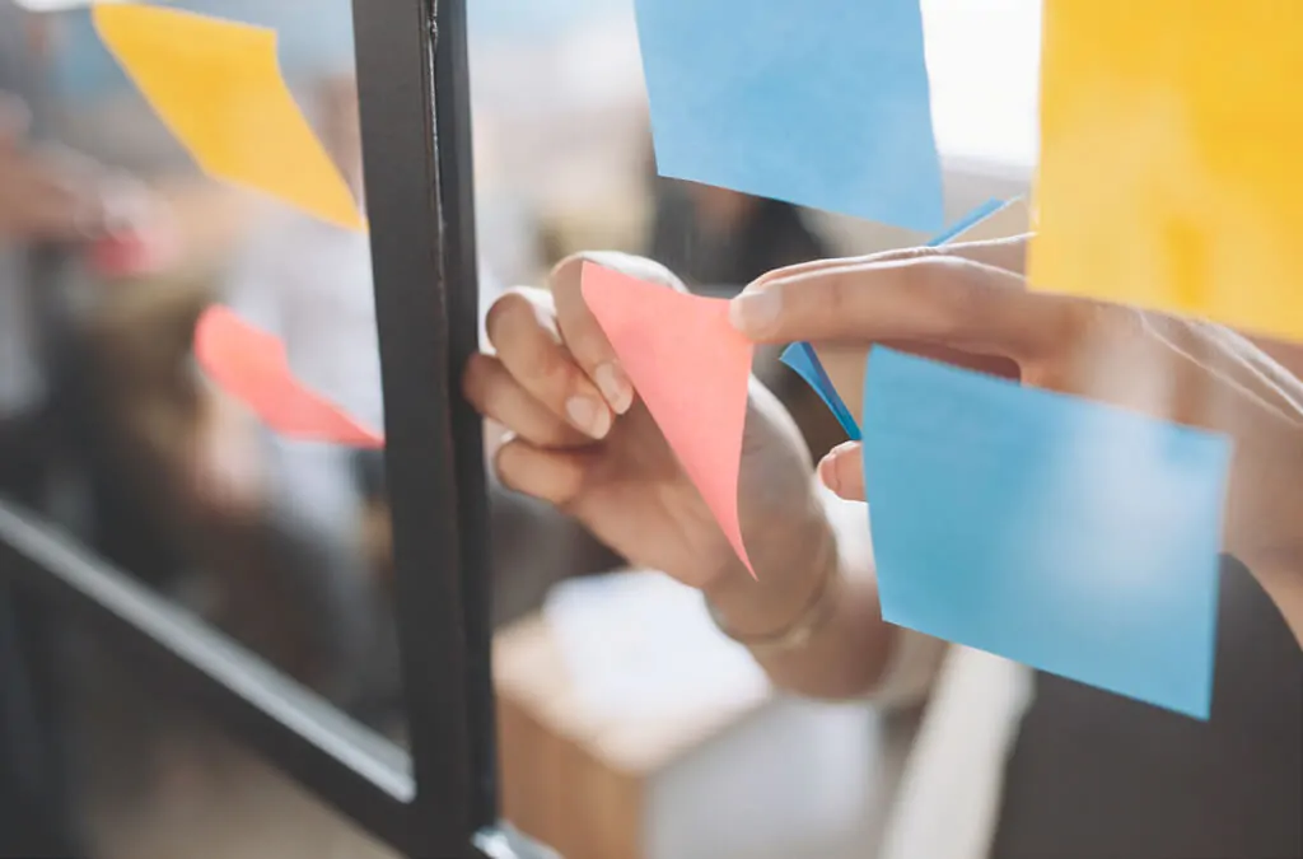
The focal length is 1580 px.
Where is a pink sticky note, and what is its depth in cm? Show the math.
Position in the image: (682, 378)
Opposite edges: (613, 271), (755, 574)
Apparent span = sqrt((755 - 613)^2 + (574 - 271)^2) = 335 px
Physical span ≈ 7.7 cm
Distance = focal length * physical span / apparent span = 1580 * 7.7 / 335 = 36.3 cm
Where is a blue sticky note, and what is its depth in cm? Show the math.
Position in the image: (1045, 527)
Opposite edges: (865, 418), (1214, 631)
Apparent span = sqrt((1214 - 865)^2 + (631 - 418)^2) = 409 px
Physical span ≈ 8.2 cm
Distance = focal length * physical span / apparent span = 1580 * 8.2 / 409 = 31.7 cm
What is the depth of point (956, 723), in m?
0.426
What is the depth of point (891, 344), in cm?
32.5
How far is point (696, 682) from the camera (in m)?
0.463
